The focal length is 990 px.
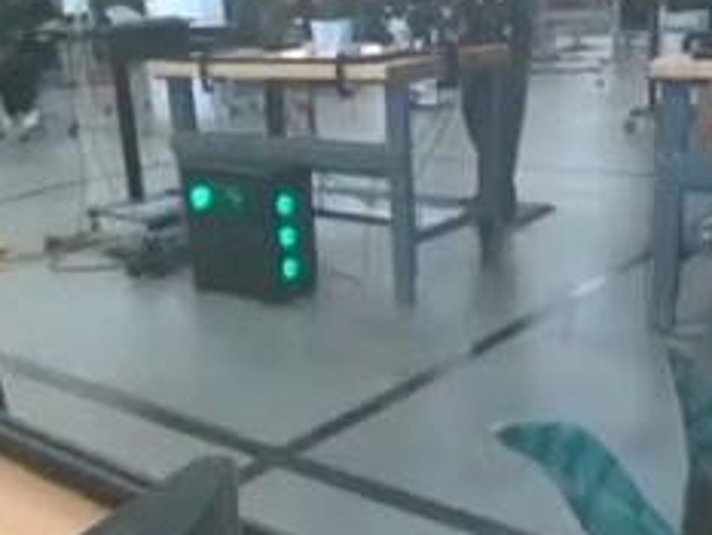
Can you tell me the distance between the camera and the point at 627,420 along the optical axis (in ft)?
8.567

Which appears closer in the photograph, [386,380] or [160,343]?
[386,380]

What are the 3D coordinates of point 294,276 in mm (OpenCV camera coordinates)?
(-230, 41, 3733)

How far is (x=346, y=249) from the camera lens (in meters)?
4.131

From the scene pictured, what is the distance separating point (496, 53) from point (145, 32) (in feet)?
4.424

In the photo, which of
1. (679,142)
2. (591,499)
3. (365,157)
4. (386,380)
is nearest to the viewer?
(591,499)

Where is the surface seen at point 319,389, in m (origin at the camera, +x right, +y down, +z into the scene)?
(-0.110, 0.369, 2.943)

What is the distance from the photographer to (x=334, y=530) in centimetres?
217.4

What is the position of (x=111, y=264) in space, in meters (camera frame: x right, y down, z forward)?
(-1.078, -0.007, 4.379)

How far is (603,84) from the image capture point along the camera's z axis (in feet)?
16.607

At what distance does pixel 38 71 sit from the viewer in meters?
5.179

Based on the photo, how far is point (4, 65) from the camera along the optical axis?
509.4 centimetres

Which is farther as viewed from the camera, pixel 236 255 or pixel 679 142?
pixel 236 255

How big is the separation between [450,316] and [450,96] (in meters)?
1.111

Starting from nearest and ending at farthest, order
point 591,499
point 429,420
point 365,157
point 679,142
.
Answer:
point 591,499 < point 429,420 < point 679,142 < point 365,157

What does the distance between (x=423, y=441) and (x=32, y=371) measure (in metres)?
1.407

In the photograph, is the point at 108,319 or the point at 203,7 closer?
the point at 108,319

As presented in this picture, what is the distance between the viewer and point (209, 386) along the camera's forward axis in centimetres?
301.7

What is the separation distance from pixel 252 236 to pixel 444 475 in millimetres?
1581

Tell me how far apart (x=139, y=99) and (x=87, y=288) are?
4.598 ft

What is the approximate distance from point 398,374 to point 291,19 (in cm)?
156.1

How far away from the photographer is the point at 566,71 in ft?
16.782

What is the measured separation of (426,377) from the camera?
297.0cm
